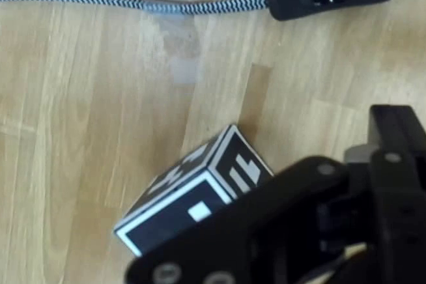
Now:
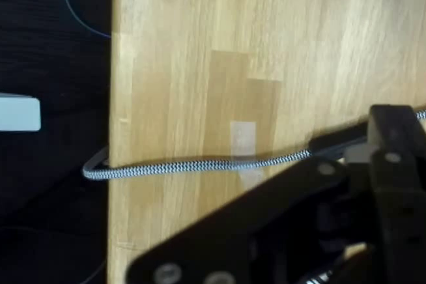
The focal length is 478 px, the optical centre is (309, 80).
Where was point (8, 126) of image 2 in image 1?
hidden
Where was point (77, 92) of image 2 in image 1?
hidden
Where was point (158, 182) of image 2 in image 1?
[42, 24]
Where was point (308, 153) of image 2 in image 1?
[265, 4]
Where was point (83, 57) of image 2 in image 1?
hidden
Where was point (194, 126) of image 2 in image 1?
out of view
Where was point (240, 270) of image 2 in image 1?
on the gripper
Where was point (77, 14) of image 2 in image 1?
out of view
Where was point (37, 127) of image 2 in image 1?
hidden
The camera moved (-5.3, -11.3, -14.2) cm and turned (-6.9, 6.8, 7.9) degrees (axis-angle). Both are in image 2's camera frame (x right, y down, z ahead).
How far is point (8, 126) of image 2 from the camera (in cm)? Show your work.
Same point in image 1: hidden, so can't triangulate
Depth ≈ 103.7 cm
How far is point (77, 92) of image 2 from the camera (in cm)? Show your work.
Same point in image 1: hidden, so can't triangulate
Depth ≈ 105.5 cm
